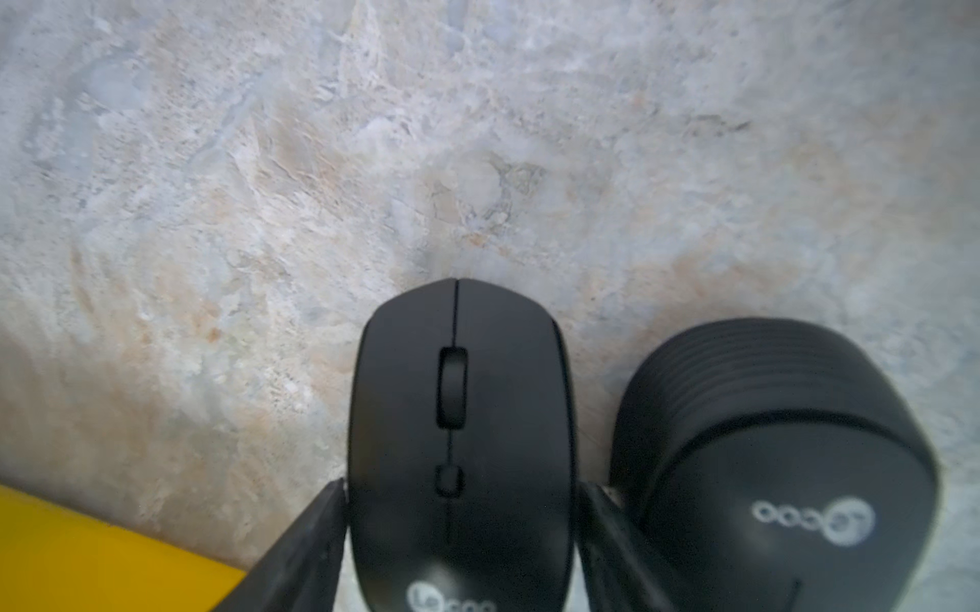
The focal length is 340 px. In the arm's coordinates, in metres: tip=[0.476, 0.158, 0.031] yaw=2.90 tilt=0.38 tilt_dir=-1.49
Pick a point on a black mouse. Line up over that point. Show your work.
Black mouse: pixel (456, 413)
Spot straight below the gripper: (475, 502)
Offset right in the picture ≈ -0.004 m
Offset up in the picture ≈ 0.028 m
Picture right, in the arm's axes = (cos(yaw), sin(yaw)) = (cos(2.90), sin(2.90)) = (-0.971, 0.239)
Picture up, in the arm's axes = (-sin(yaw), cos(yaw)) = (-0.239, -0.971)
Move = offset right × picture right + offset up × picture up = -0.004 × (-0.971, 0.239) + 0.028 × (-0.239, -0.971) = (-0.003, -0.028) m
Target = tip + move = (0.476, 0.158) + (-0.003, -0.028) = (0.473, 0.130) m
Length of the move = √((-0.003)² + (-0.028)²) = 0.028 m
Lined up to begin with (within 0.02 m)? 0.028 ≥ 0.02, so no
